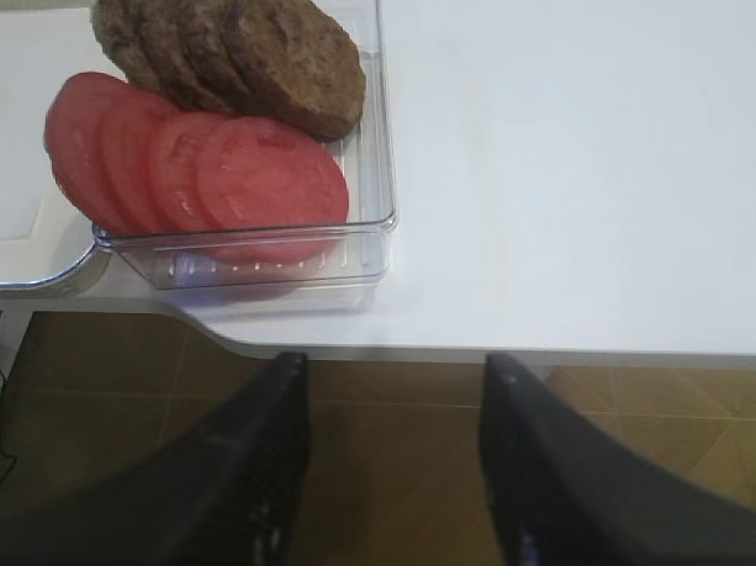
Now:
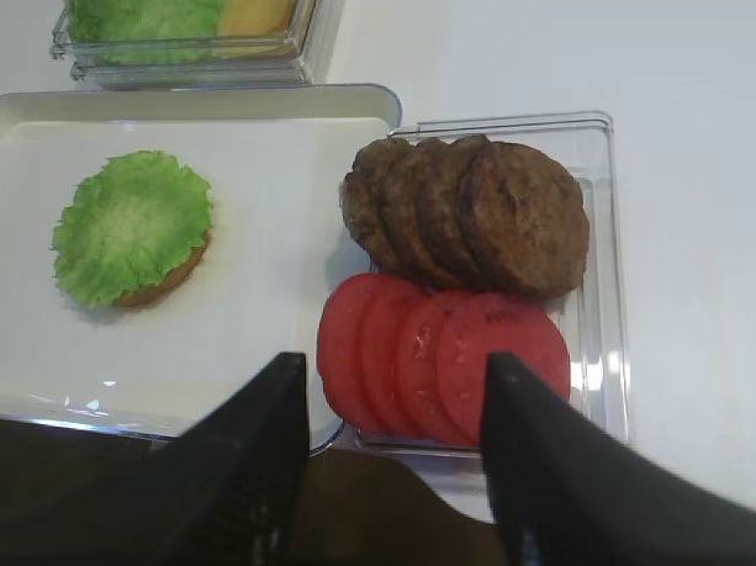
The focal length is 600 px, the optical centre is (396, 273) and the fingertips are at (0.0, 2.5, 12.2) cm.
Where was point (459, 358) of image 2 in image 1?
[224, 167]
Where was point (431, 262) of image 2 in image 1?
[194, 79]
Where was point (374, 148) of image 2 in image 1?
out of view
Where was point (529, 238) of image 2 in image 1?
[301, 68]
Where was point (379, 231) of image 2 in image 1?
[135, 46]
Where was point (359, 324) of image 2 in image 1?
[100, 115]
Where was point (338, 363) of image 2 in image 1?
[70, 142]
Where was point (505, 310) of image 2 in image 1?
[277, 135]
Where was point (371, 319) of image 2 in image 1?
[117, 114]
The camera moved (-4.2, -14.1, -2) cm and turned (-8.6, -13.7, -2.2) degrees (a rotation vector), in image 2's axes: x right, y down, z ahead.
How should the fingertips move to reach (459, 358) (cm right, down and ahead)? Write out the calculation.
In image 1: (224, 167)
Lens distortion: small
Corrected for the turn = (224, 167) rotated by (8.6, 13.7, 2.2) degrees = (374, 73)
Disparity in y = 73 − 358 = -285 px
Pixels from centre = 73 − 273 = -200 px
Depth = (focal length × move down − pixels from centre × move ahead) ÷ disparity = (600 × (-14.1) − (-200) × (-2)) ÷ (-285) = (-8460 − 400) ÷ (-285) = -8860 ÷ (-285) = 31.1 cm
Right of the camera = (x − centre x) × depth ÷ focal length = (459 − 396) × 31.1 ÷ 600 = 3.3 cm
Down from the camera = (y − centre y) × depth ÷ focal length = (358 − 273) × 31.1 ÷ 600 = 4.4 cm
From the fingertips = (right, down, depth) − fingertips = (3.3, 4.4, 31.1) − (0.0, 2.5, 12.2) = (3.3, 1.9, 18.9) cm
Between the fingers? no
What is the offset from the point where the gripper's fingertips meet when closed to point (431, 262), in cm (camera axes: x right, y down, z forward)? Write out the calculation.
In image 1: (194, 79)
Lens distortion: small
Corrected for the turn = (194, 79) rotated by (8.6, 13.7, 2.2) degrees = (347, -19)
Disparity in y = -19 − 262 = -281 px
Pixels from centre = -19 − 273 = -292 px
Depth = (focal length × move down − pixels from centre × move ahead) ÷ disparity = (600 × (-14.1) − (-292) × (-2)) ÷ (-281) = (-8460 − 584) ÷ (-281) = -9044 ÷ (-281) = 32.2 cm
Right of the camera = (x − centre x) × depth ÷ focal length = (431 − 396) × 32.2 ÷ 600 = 1.9 cm
Down from the camera = (y − centre y) × depth ÷ focal length = (262 − 273) × 32.2 ÷ 600 = -0.6 cm
From the fingertips = (right, down, depth) − fingertips = (1.9, -0.6, 32.2) − (0.0, 2.5, 12.2) = (1.9, -3.1, 20.0) cm
Between the fingers? no
